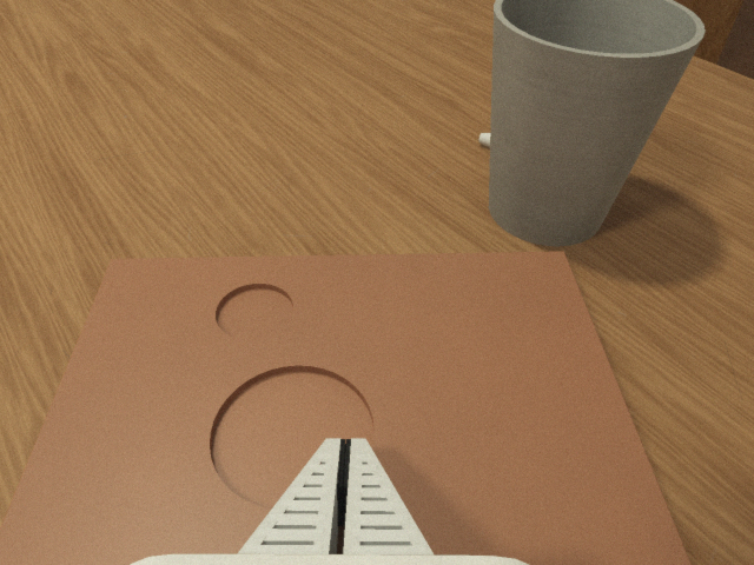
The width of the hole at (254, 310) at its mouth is 31mm.
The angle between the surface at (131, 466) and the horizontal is 0°.
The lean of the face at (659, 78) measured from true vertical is 8°.
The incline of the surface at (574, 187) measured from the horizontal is 83°.
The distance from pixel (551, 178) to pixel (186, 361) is 165mm.
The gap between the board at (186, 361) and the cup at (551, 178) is 15mm.
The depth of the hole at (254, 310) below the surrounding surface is 3mm.
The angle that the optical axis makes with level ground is 44°.
